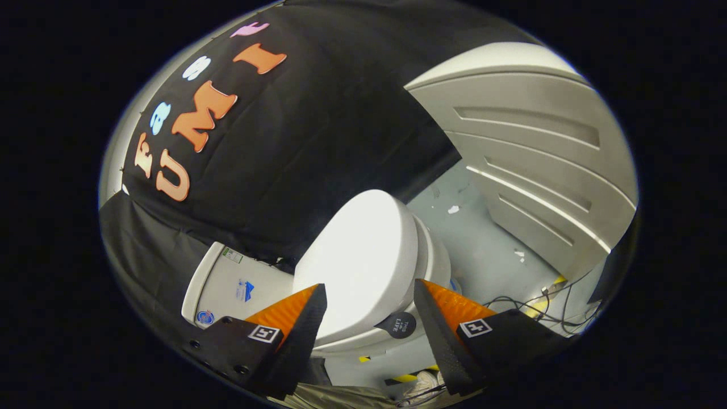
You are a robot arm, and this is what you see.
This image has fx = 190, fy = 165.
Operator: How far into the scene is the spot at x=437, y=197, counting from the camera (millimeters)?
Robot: Maybe 938 mm.
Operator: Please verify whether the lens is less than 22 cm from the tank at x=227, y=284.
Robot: Nope
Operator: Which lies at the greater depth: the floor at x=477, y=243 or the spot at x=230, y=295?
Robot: The floor at x=477, y=243, by depth.
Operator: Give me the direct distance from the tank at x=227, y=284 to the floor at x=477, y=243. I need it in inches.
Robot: My estimate is 35 in.
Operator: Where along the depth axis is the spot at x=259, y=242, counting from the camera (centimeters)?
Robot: About 106 cm from the camera.
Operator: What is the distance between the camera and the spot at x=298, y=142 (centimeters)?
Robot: Its depth is about 77 cm.
